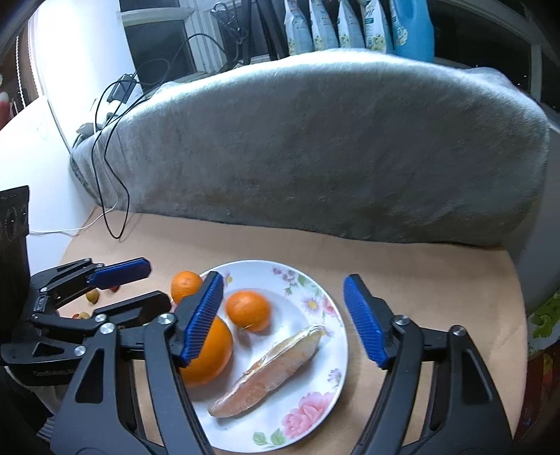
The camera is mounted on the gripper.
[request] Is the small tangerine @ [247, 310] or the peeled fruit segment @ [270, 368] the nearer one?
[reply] the peeled fruit segment
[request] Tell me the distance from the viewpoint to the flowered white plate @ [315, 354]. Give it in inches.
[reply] ~5.6 in
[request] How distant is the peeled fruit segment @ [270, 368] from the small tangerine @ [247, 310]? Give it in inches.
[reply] ~2.0 in
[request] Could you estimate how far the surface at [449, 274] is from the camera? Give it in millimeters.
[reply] ~172 mm
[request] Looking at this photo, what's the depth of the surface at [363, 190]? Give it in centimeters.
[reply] ~18.9 cm
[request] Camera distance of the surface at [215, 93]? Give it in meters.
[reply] ~0.161 m
